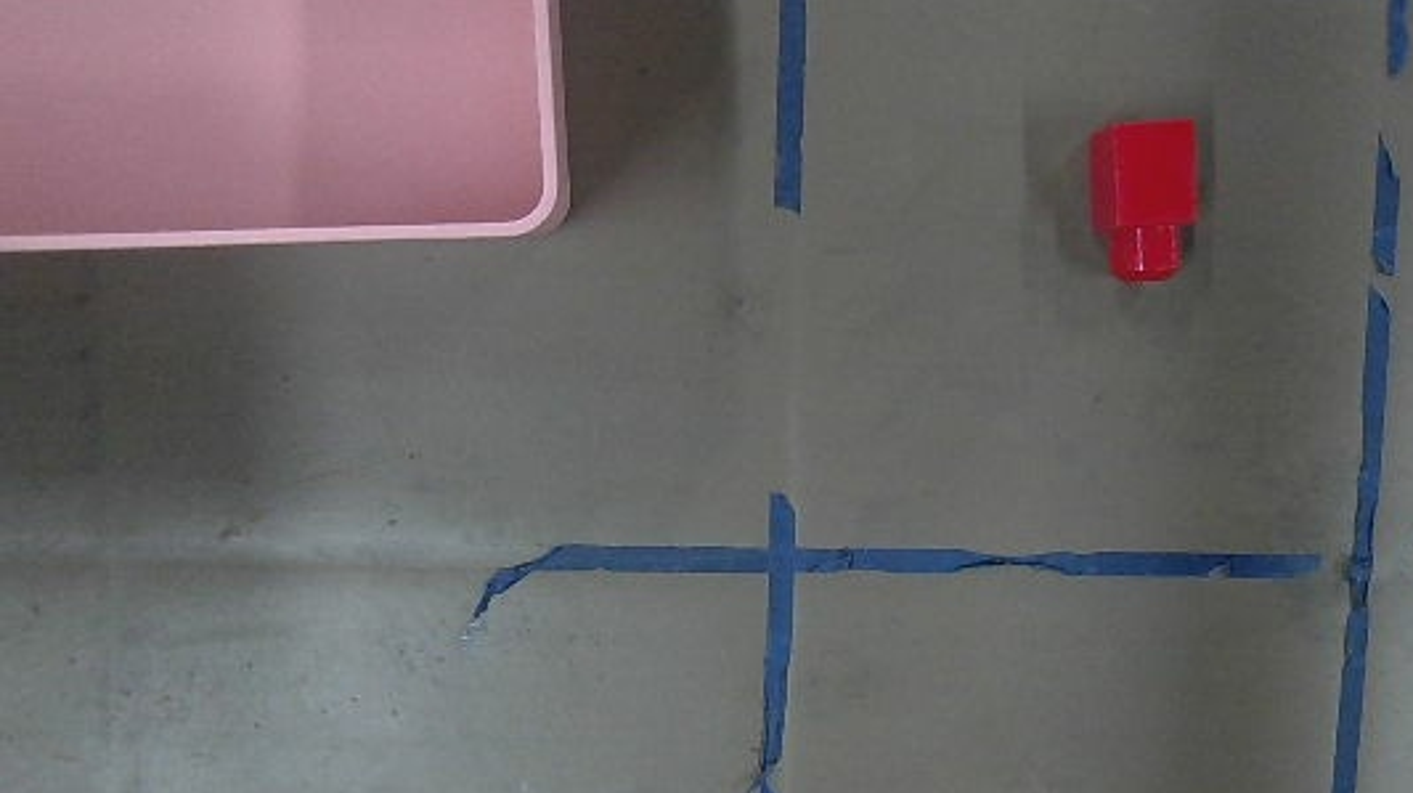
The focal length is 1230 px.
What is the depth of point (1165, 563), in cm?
49.7
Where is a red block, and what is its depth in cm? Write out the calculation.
Location: (1146, 189)
Edges: (1145, 123), (1145, 279)
Apparent size = 279 - 123 = 156 px
Physical size ~ 5.6 cm
Distance from the camera = focal length * physical size / apparent size = 1230 * 5.6 / 156 = 44.2 cm
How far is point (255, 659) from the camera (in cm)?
46.6
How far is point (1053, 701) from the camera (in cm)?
49.9
